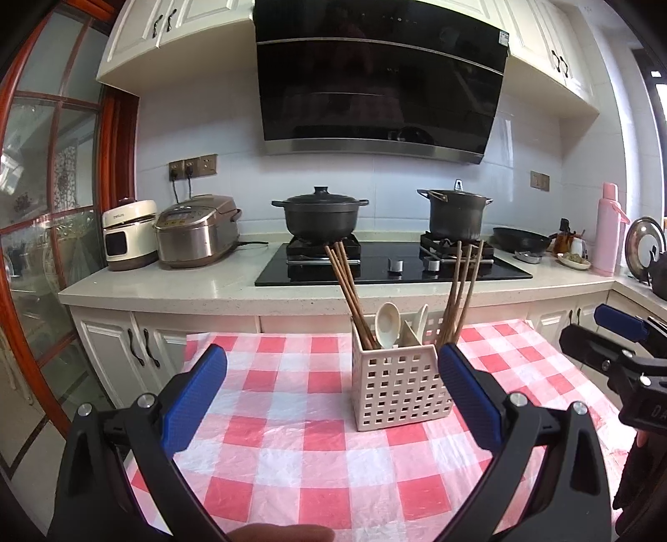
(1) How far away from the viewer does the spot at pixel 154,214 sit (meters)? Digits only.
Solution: 0.792
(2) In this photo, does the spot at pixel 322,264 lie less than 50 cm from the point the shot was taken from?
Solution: Nope
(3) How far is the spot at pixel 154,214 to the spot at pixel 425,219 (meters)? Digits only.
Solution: 1.135
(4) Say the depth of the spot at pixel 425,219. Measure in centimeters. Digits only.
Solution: 108.2
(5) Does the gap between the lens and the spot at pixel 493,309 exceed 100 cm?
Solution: Nope
